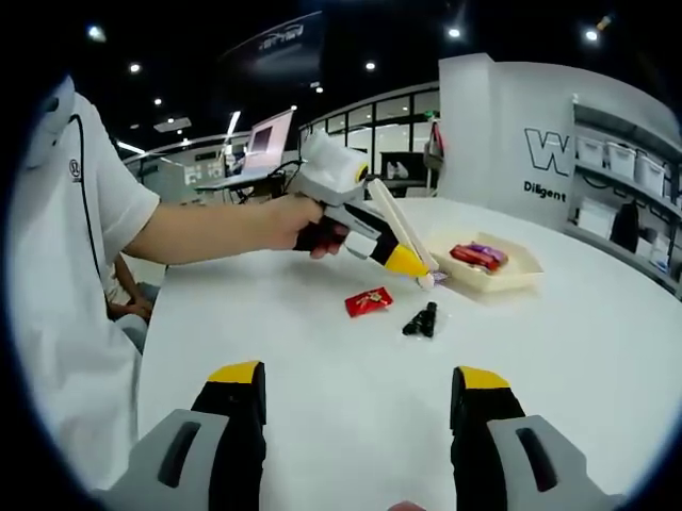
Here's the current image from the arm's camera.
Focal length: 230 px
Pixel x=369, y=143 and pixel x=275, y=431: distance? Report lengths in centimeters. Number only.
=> 471
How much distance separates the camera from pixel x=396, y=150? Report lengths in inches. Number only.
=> 142
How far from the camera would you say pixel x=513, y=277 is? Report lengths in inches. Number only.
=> 9
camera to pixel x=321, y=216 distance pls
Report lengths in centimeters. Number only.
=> 24
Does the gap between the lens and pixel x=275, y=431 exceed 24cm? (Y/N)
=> N
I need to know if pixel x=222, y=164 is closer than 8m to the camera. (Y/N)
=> Y
